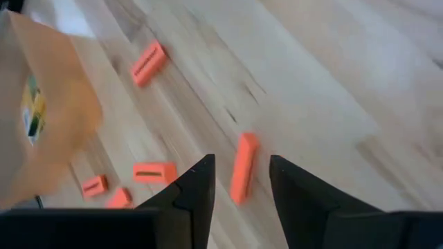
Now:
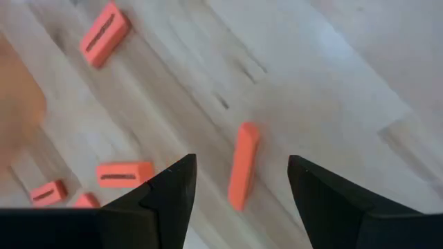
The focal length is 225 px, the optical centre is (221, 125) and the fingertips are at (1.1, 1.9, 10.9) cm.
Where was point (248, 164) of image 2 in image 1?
[247, 166]
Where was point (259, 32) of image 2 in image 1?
[261, 64]
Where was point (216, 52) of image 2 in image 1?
[228, 78]
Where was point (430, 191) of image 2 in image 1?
[398, 197]
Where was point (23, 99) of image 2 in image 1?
[87, 110]
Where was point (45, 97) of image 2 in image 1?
[102, 109]
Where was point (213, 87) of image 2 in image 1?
[225, 104]
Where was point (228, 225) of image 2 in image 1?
[231, 221]
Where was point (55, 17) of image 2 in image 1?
[116, 50]
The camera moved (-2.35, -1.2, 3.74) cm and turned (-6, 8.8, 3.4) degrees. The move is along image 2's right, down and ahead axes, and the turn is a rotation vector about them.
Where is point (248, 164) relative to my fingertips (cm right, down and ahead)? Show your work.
In image 1: (247, 166)
Lens distortion: small
With the camera's turn undone = (247, 166) rotated by (6, -8.8, -3.4) degrees = (214, 141)
Parallax in x = 214 − 248 = -34 px
Pixels from centre = 214 − 221 = -7 px
Depth = (focal length × move right − pixels from centre × move ahead) / parallax = (225 × (-2.35) − (-7) × 3.74) / (-34) = (-528.75 − (-26.18)) / (-34) = -502.57 / (-34) = 14.8 cm
Right of the camera = (x − centre x) × depth / focal length = (248 − 221) × 14.8 / 225 = 1.8 cm
Down from the camera = (y − centre y) × depth / focal length = (164 − 125) × 14.8 / 225 = 2.6 cm
From the fingertips = (right, down, depth) − fingertips = (1.8, 2.6, 14.8) − (1.1, 1.9, 10.9) = (0.7, 0.7, 3.9) cm
Between the fingers? no
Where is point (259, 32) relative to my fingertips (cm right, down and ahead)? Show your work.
In image 1: (261, 64)
Lens distortion: small
With the camera's turn undone = (261, 64) rotated by (6, -8.8, -3.4) degrees = (222, 38)
Parallax in x = 222 − 259 = -37 px
Pixels from centre = 222 − 221 = 1 px
Depth = (focal length × move right − pixels from centre × move ahead) / parallax = (225 × (-2.35) − 1 × 3.74) / (-37) = (-528.75 − 3.74) / (-37) = -532.49 / (-37) = 14.4 cm
Right of the camera = (x − centre x) × depth / focal length = (259 − 221) × 14.4 / 225 = 2.4 cm
Down from the camera = (y − centre y) × depth / focal length = (32 − 125) × 14.4 / 225 = -6.0 cm
From the fingertips = (right, down, depth) − fingertips = (2.4, -6.0, 14.4) − (1.1, 1.9, 10.9) = (1.3, -7.9, 3.5) cm
Between the fingers? no
